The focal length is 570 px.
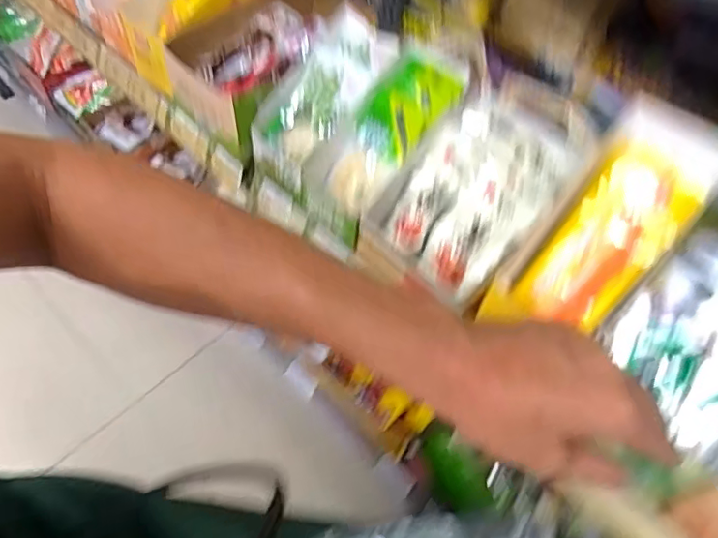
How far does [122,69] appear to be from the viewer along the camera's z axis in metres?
0.897

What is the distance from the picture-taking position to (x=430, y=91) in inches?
24.59

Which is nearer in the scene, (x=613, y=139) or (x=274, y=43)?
(x=613, y=139)

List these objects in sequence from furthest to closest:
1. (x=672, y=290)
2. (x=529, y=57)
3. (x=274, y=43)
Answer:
(x=274, y=43) > (x=529, y=57) > (x=672, y=290)

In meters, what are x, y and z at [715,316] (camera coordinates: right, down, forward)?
(0.278, 0.037, 0.441)

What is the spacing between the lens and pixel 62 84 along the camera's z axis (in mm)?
1172

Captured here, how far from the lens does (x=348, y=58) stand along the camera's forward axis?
2.225 ft

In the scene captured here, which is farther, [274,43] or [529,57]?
[274,43]

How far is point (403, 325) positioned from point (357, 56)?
46.6cm

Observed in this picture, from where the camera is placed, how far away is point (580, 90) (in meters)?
0.612

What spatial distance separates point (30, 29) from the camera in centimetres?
114.2

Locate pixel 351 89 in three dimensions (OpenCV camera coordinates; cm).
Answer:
(-0.8, -20.7, 65.2)

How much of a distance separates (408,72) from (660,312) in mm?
349

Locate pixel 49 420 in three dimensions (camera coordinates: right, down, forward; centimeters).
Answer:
(-60.1, 29.4, 110.0)

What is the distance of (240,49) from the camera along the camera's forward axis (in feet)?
2.413

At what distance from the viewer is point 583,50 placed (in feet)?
1.894

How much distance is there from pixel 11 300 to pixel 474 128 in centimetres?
91.5

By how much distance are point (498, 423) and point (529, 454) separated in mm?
23

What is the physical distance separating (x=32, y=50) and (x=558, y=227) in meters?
1.126

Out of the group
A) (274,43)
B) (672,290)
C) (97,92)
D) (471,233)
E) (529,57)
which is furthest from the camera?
(97,92)

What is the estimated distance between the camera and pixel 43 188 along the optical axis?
0.955ft

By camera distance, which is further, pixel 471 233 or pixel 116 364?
pixel 116 364

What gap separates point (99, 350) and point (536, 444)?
3.411 ft
